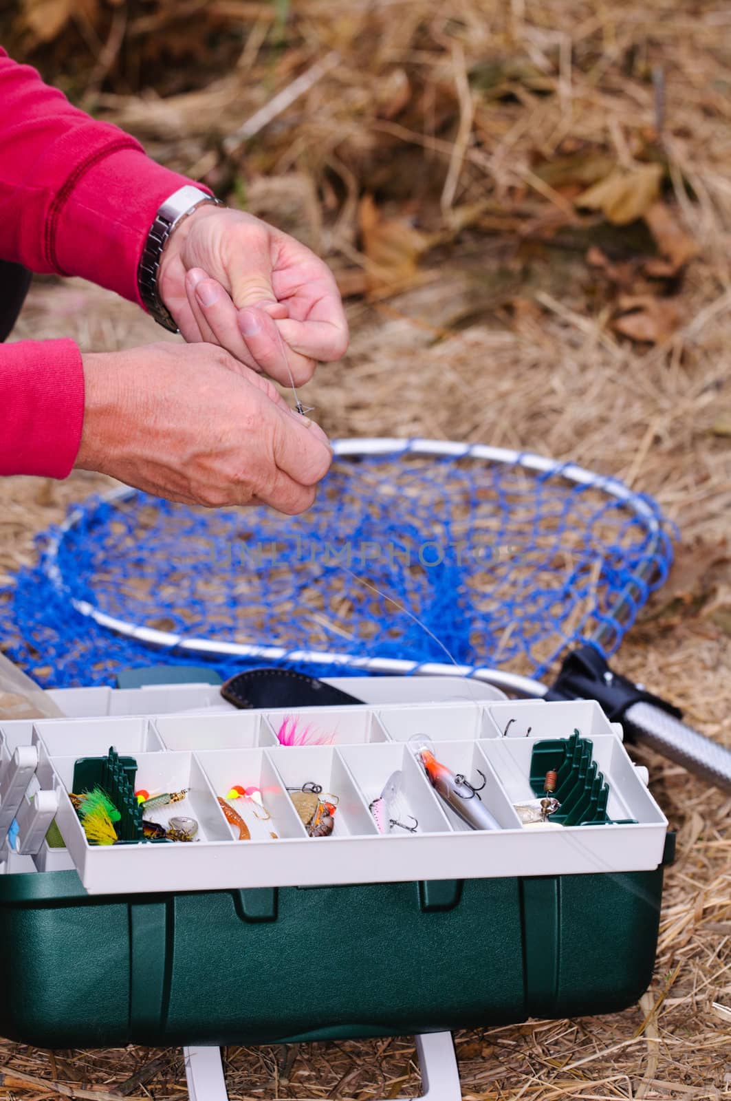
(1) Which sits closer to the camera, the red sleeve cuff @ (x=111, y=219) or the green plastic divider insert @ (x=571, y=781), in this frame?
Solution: The nearer one is the green plastic divider insert.
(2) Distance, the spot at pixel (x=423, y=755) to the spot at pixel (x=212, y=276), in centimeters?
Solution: Looks like 34.4 cm.
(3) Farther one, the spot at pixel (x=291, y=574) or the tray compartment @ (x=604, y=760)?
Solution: The spot at pixel (x=291, y=574) sits farther back.
